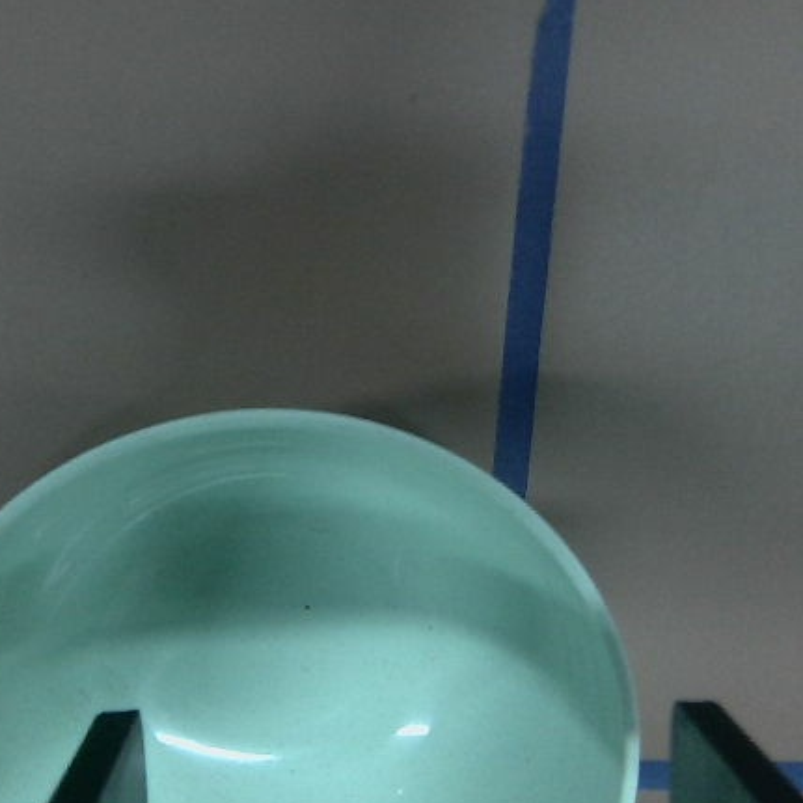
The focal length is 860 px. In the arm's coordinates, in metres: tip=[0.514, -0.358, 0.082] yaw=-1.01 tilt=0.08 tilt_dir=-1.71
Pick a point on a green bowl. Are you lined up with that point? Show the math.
Green bowl: pixel (364, 654)
Going straight down, the gripper lands at: (370, 597)
Error right in the image ≈ -0.003 m
Error up in the image ≈ -0.016 m
Image right, in the arm's axes = (cos(yaw), sin(yaw)) = (cos(-1.01), sin(-1.01)) = (0.532, -0.847)
Image up, in the arm's axes = (-sin(yaw), cos(yaw)) = (0.847, 0.532)
Move = error right · image right + error up · image up = -0.003 · (0.532, -0.847) + (-0.016) · (0.847, 0.532) = (-0.015, -0.006) m
New position = tip + move = (0.514, -0.358) + (-0.015, -0.006) = (0.499, -0.364) m
Distance to move = √((-0.015)² + (-0.006)²) = 0.016 m
Lined up (within 0.02 m)? 0.016 < 0.02, so yes
